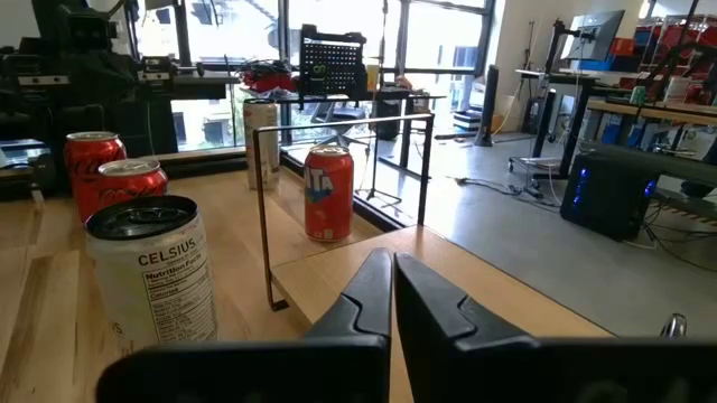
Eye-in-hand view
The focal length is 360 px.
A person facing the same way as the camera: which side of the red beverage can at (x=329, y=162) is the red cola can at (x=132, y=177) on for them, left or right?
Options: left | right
left
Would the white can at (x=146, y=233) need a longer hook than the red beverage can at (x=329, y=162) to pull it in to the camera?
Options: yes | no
no
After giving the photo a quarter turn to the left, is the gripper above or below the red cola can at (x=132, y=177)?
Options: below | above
above
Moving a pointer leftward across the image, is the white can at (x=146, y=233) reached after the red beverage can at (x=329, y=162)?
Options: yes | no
yes
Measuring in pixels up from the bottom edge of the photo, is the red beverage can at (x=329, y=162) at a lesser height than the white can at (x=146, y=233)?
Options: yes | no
no
